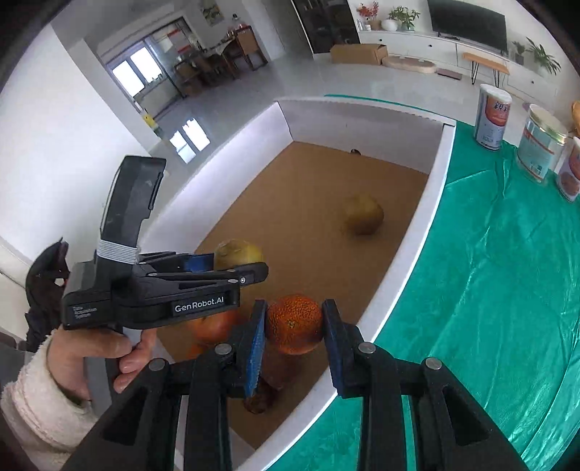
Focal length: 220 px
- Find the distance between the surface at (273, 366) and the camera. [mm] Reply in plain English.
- The surface at (273, 366) has a depth from the camera of 199 millimeters.
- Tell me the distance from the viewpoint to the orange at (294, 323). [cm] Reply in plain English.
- The camera is separated from the orange at (294, 323) by 10.1 centimeters.
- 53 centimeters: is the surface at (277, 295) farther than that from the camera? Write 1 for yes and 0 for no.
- 0
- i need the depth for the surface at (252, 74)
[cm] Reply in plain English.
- The distance between the lens and the surface at (252, 74) is 277.9 centimeters.
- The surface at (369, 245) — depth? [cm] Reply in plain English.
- The surface at (369, 245) appears at a camera distance of 26.3 centimeters.
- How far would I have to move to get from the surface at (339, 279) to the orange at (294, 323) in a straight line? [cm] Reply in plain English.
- In the real scene, the surface at (339, 279) and the orange at (294, 323) are separated by 16.3 centimeters, point to point.
